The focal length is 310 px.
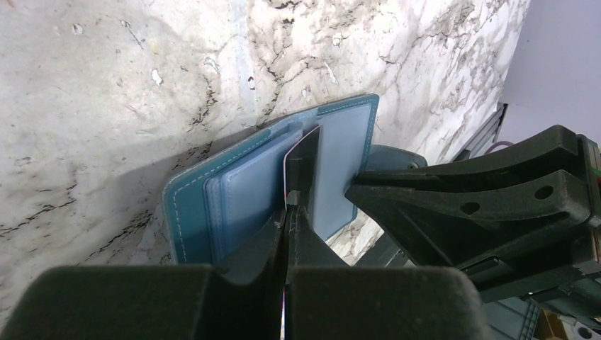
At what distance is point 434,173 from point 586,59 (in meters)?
0.543

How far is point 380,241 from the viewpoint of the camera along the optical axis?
0.341 metres

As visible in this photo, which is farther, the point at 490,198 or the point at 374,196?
the point at 374,196

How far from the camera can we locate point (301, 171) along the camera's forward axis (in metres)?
0.157

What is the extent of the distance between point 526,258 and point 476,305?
15.9cm

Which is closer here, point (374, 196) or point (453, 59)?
point (374, 196)

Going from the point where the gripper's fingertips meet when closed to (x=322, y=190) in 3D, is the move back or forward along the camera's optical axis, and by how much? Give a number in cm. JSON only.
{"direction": "forward", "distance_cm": 4.0}

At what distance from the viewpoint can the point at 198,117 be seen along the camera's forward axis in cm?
11.7

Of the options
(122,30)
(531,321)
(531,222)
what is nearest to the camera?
(122,30)

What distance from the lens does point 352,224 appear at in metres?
0.265

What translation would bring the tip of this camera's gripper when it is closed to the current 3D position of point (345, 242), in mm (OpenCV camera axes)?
(44, 42, 119)

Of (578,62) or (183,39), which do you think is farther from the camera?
(578,62)

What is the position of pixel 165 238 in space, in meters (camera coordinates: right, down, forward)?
(-0.057, 0.026, 0.125)

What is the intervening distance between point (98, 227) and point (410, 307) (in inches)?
4.24

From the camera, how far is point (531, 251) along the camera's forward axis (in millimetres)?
150

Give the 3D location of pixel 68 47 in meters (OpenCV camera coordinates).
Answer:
(-0.062, -0.034, 0.081)

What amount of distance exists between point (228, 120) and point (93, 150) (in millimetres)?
50

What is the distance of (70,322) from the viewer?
30mm

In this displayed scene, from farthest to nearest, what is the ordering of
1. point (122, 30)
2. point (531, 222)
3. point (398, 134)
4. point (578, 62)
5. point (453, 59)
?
point (578, 62) → point (453, 59) → point (398, 134) → point (531, 222) → point (122, 30)

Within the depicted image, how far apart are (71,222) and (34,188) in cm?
1.6

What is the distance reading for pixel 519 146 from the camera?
0.169 meters

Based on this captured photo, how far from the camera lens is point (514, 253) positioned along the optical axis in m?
0.154

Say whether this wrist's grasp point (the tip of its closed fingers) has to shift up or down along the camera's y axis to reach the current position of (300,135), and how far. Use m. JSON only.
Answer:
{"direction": "up", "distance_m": 0.037}

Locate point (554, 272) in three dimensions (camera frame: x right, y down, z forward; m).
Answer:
(0.117, 0.046, 0.141)

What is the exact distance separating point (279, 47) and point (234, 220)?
0.077m

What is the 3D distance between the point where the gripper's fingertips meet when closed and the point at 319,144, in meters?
0.043

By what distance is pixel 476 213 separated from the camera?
154 millimetres
